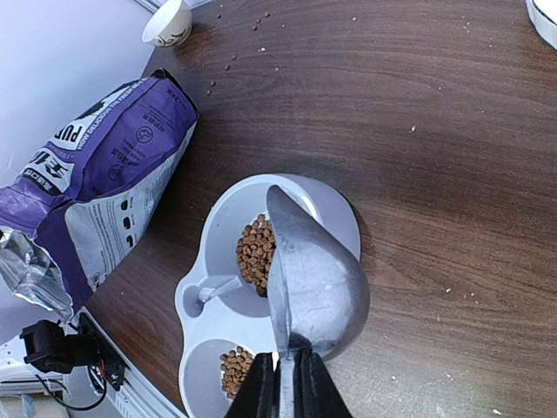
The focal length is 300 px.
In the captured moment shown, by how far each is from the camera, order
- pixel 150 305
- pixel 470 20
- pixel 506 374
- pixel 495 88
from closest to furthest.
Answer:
pixel 506 374
pixel 495 88
pixel 470 20
pixel 150 305

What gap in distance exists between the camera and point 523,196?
0.194 m

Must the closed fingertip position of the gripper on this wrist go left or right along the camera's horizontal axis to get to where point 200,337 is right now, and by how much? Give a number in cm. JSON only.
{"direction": "left", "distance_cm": 8.4}

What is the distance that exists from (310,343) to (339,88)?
287 millimetres

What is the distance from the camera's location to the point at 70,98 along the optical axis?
1.662 feet

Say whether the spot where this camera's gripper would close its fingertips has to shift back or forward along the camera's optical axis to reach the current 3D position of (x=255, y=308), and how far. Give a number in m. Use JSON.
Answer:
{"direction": "forward", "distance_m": 0.169}

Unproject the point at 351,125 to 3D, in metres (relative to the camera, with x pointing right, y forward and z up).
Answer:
(0.071, 0.292, 0.084)

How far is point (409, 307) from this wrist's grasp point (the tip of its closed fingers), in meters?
0.176

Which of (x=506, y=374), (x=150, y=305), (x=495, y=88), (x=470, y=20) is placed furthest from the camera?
(x=150, y=305)

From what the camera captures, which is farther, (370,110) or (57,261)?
(370,110)

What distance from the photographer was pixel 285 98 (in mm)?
344

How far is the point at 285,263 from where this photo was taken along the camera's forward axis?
9.7 centimetres

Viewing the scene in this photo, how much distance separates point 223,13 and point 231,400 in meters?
0.623

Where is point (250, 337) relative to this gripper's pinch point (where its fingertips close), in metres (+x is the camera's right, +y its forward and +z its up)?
(-0.030, 0.149, -0.060)

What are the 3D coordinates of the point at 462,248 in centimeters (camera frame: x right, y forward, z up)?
(15.1, 21.5, -3.5)

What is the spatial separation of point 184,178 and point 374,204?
268 millimetres

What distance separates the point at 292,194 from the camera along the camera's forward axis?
0.251 metres

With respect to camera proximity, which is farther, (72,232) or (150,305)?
(150,305)

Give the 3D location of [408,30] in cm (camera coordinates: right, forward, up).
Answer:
(14.5, 27.7, 20.2)

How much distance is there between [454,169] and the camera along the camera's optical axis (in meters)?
0.231

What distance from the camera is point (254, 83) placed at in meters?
0.377

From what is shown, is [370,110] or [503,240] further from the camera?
[370,110]

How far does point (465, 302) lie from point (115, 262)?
0.375 metres

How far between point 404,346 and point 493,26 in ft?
1.126

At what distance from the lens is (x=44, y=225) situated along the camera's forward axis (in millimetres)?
209

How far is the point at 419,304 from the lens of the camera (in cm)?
22.4

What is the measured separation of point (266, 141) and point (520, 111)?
0.279 metres
